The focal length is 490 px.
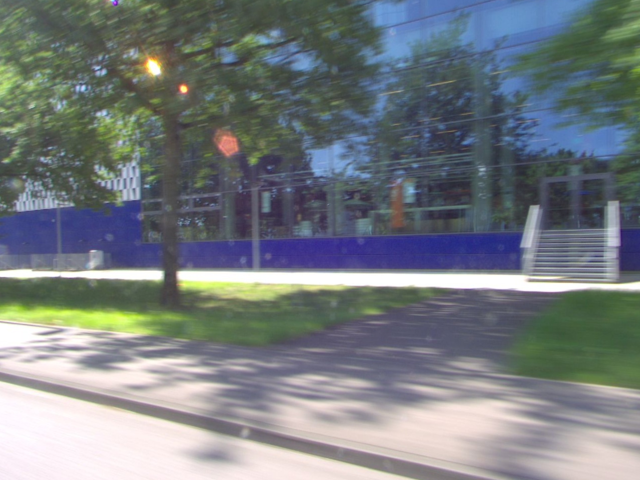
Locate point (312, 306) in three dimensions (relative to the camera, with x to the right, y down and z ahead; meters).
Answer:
(-0.19, 1.74, 13.13)

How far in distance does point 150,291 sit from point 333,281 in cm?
728

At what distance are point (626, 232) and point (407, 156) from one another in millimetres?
15510

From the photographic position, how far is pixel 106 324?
9246 mm

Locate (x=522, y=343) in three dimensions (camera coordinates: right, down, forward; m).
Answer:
(2.82, 1.39, 6.81)

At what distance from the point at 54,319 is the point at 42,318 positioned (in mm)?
219

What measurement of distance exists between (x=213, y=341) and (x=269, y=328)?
931mm

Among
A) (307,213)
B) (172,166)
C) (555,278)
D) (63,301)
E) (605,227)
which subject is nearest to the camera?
(172,166)

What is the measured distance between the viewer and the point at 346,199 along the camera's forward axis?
44496mm

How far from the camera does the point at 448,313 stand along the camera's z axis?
10497 millimetres

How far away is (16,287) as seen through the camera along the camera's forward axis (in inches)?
854

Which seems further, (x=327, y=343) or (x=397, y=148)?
(x=397, y=148)

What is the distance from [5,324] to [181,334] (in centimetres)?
450

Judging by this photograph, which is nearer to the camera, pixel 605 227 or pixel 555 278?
pixel 555 278

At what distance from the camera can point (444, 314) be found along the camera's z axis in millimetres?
10225

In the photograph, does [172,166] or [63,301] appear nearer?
[172,166]

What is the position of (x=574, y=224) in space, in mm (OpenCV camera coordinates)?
(10899, -631, 21080)

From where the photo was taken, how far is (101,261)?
35.5 m

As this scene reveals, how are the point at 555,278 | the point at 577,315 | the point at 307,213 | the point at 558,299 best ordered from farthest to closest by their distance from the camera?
the point at 307,213, the point at 555,278, the point at 558,299, the point at 577,315

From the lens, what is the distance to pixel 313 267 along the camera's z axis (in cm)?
2776

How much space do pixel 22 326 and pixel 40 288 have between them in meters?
12.1

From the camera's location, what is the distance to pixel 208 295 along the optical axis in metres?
17.1

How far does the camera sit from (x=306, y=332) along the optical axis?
8188 millimetres
